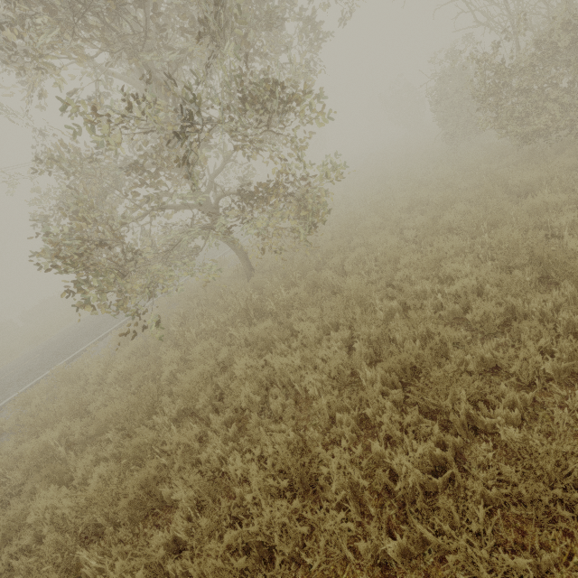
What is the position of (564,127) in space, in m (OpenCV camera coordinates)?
(7.98, -4.66, 8.36)

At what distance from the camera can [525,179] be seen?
757 cm

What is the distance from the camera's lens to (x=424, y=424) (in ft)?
11.1

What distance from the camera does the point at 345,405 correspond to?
415 cm

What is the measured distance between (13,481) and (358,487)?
22.5 feet

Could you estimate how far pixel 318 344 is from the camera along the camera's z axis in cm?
539

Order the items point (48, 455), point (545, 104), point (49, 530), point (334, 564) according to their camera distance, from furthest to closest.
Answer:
point (545, 104) → point (48, 455) → point (49, 530) → point (334, 564)

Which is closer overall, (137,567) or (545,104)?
(137,567)

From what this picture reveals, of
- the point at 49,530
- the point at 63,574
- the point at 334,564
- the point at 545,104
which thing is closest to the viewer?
the point at 334,564

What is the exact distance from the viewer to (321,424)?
4.18 metres

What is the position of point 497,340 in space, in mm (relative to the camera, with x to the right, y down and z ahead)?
(2957, 738, 4105)

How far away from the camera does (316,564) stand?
2.48 metres

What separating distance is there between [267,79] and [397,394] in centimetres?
571

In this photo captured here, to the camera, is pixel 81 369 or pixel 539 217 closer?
pixel 539 217

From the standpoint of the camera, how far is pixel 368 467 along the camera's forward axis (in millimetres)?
3393

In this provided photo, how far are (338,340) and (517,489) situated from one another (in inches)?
125

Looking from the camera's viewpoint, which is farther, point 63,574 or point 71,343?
point 71,343

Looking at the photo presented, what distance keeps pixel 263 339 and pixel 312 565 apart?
4.32 meters

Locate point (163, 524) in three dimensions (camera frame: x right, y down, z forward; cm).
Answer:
(-164, 309, 380)

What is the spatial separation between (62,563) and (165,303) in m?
9.68

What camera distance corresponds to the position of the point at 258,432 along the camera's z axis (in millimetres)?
4094

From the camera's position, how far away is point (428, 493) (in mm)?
2924
